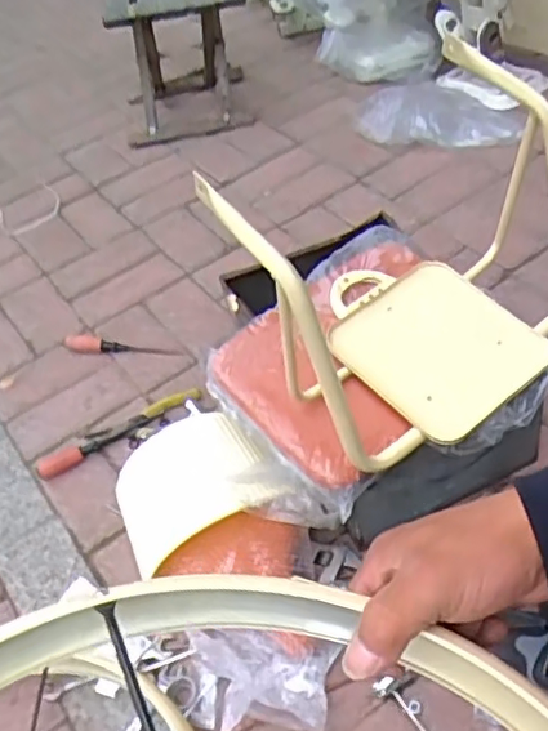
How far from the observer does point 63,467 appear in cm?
107.2

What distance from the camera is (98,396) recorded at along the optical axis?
1168 millimetres

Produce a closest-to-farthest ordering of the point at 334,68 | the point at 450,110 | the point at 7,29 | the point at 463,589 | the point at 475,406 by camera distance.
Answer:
the point at 463,589 < the point at 475,406 < the point at 450,110 < the point at 334,68 < the point at 7,29

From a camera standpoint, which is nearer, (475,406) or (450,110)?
(475,406)

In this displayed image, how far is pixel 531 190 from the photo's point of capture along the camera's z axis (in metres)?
1.253

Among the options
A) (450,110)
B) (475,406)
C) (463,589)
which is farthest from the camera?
(450,110)

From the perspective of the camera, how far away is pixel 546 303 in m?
1.217

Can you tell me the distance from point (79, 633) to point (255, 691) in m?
0.450

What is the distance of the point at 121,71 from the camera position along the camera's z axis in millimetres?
1786

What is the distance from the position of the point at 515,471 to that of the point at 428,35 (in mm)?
1051

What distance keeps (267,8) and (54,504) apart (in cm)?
129.1

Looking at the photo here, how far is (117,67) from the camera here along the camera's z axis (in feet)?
5.886

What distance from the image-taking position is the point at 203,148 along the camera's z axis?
1577 mm

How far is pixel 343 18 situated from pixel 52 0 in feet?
2.866

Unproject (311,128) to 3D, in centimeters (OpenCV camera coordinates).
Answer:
(7.8, -48.1, 153.6)

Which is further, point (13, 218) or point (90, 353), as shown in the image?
point (13, 218)

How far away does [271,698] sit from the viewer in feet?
2.597

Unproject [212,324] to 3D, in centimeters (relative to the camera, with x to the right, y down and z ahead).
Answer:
(-10.2, -6.8, 125.9)

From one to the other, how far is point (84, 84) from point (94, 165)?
0.324 metres

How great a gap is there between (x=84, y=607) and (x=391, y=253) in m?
0.668

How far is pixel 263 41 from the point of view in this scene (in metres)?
1.778

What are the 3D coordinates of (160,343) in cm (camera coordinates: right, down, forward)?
(-18.4, -3.5, 124.4)

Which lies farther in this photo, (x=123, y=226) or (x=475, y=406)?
(x=123, y=226)
